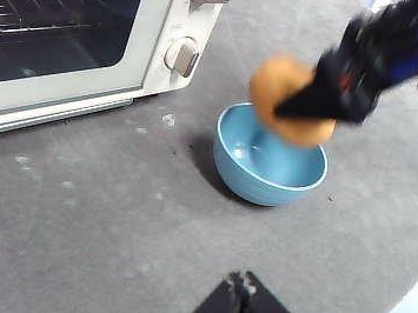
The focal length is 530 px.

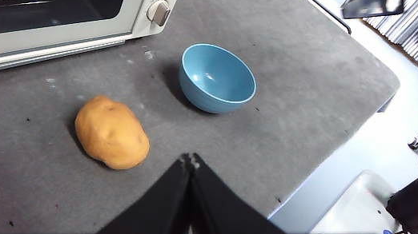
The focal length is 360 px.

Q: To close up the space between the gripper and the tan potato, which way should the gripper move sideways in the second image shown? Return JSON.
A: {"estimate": "left"}
